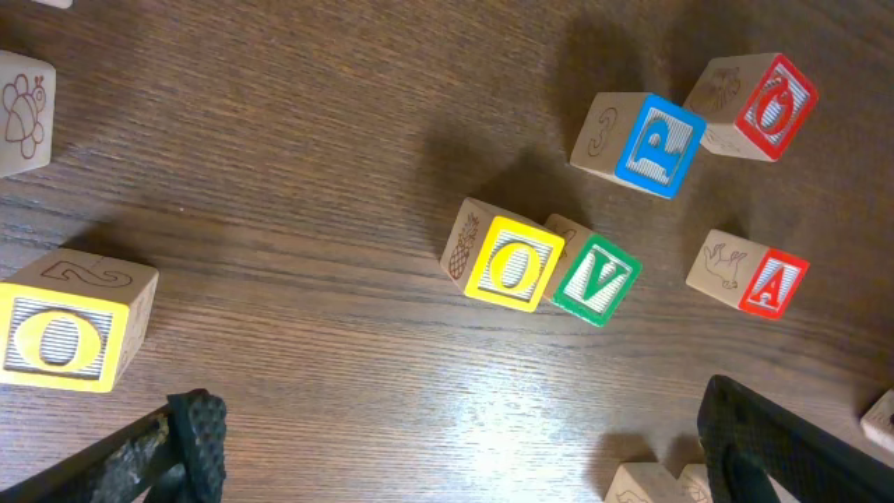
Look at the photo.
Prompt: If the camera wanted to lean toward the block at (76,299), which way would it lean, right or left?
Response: Left.

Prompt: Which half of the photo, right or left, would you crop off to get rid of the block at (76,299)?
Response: Left.

